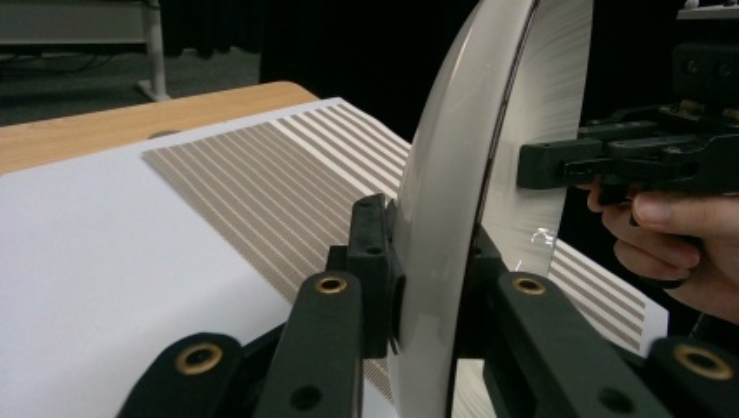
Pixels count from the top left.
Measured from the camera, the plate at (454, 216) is 72 millimeters away.
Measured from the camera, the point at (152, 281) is 266 millimeters away.
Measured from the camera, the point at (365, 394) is 247 millimeters away.
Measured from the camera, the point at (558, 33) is 164 millimeters away.
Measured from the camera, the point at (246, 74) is 2029 millimeters away.
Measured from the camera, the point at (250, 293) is 280 millimeters away.
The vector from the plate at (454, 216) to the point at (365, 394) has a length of 213 millimeters.
